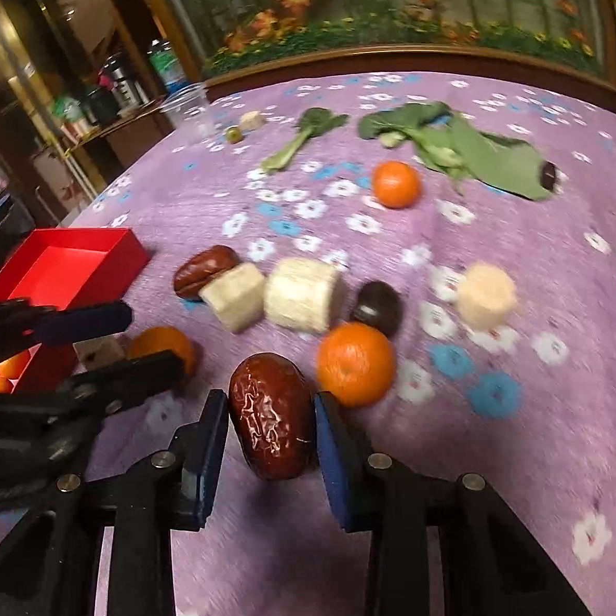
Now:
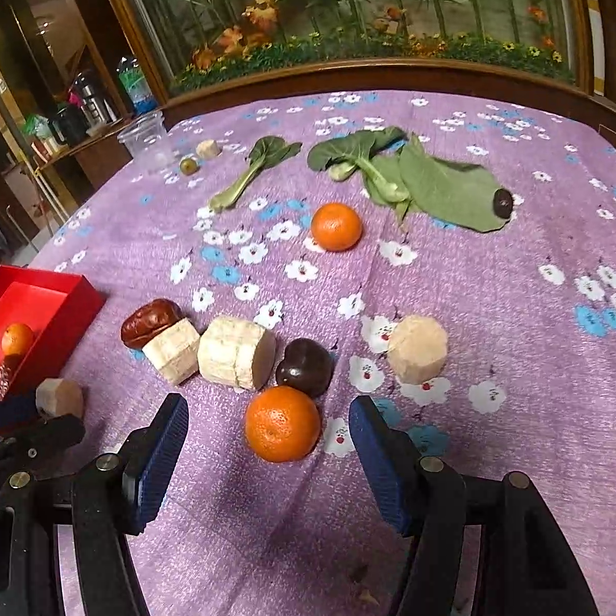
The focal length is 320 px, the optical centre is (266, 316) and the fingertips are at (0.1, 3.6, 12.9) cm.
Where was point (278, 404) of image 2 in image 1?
[354, 341]
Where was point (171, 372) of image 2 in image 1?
[232, 316]
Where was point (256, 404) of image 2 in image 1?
[329, 342]
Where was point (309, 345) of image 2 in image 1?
[382, 287]
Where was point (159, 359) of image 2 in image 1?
[220, 301]
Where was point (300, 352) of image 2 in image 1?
[374, 294]
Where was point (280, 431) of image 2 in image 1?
[356, 369]
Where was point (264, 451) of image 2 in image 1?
[338, 390]
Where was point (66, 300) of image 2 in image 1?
[111, 252]
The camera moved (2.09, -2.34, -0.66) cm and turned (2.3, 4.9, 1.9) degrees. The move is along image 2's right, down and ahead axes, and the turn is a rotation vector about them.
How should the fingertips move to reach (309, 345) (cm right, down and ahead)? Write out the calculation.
Same point in image 1: (382, 287)
Lens distortion: small
Corrected for the turn = (382, 287) rotated by (-2.3, -4.9, -1.9) degrees = (351, 297)
Disparity in y = 297 − 345 = -48 px
Pixels from centre = 297 − 316 = -19 px
Depth = (focal length × move down − pixels from centre × move ahead) / disparity = (320 × (-2.34) − (-19) × (-0.66)) / (-48) = (-748.8 − 12.54) / (-48) = -761.34 / (-48) = 15.9 cm
Right of the camera = (x − centre x) × depth / focal length = (309 − 266) × 15.9 / 320 = 2.1 cm
Down from the camera = (y − centre y) × depth / focal length = (345 − 316) × 15.9 / 320 = 1.4 cm
From the fingertips = (right, down, depth) − fingertips = (2.1, 1.4, 15.9) − (0.1, 3.6, 12.9) = (2.0, -2.2, 3.0) cm
Would the fingertips close on that exact spot? no
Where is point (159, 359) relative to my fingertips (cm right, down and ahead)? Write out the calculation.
Same point in image 1: (220, 301)
Lens distortion: small
Corrected for the turn = (220, 301) rotated by (-2.3, -4.9, -1.9) degrees = (191, 316)
Disparity in y = 316 − 359 = -43 px
Pixels from centre = 316 − 316 = 0 px
Depth = (focal length × move down − pixels from centre × move ahead) / disparity = (320 × (-2.34) − 0 × (-0.66)) / (-43) = (-748.8 − 0) / (-43) = -748.8 / (-43) = 17.4 cm
Right of the camera ≈ -6.1 cm
Down from the camera ≈ 2.4 cm
From the fingertips = (right, down, depth) − fingertips = (-6.1, 2.4, 17.4) − (0.1, 3.6, 12.9) = (-6.2, -1.2, 4.5) cm
Would the fingertips close on that exact spot? no
